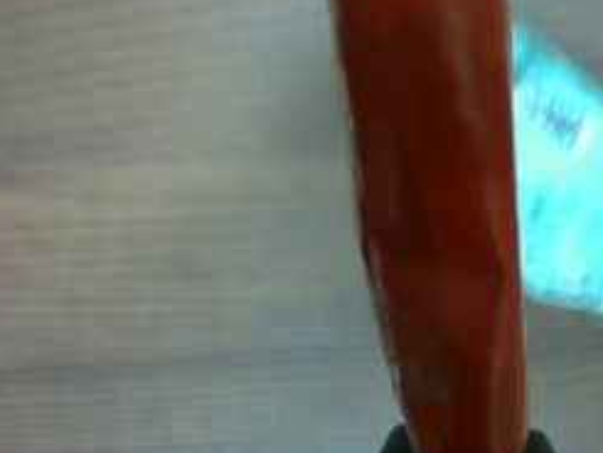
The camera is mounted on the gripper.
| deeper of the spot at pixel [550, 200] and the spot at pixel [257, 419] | the spot at pixel [257, 419] |
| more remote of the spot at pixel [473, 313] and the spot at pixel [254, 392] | the spot at pixel [254, 392] |
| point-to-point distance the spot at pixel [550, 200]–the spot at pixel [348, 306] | 9 centimeters |
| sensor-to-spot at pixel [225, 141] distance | 31 centimeters |
